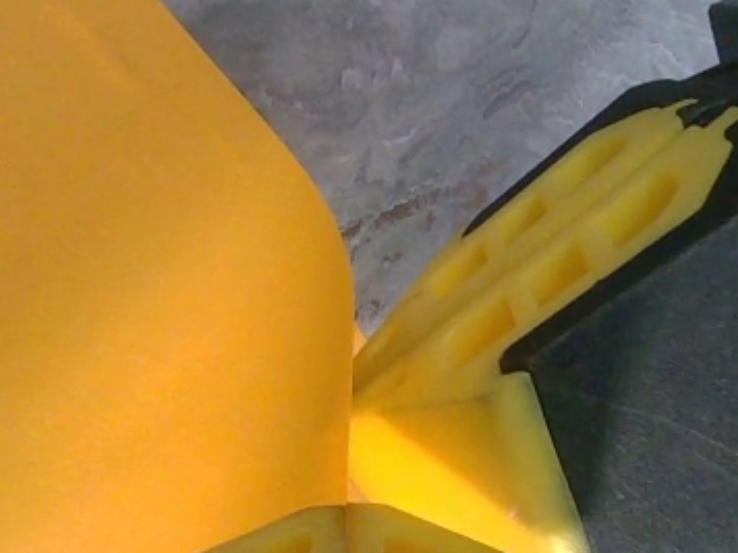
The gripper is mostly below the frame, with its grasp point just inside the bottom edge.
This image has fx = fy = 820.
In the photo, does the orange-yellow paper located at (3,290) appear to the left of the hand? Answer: yes
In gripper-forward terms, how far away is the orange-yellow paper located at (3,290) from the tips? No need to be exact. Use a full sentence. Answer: Looking down the gripper's axis, the fingertips are behind the orange-yellow paper located at (3,290) by 4 cm.
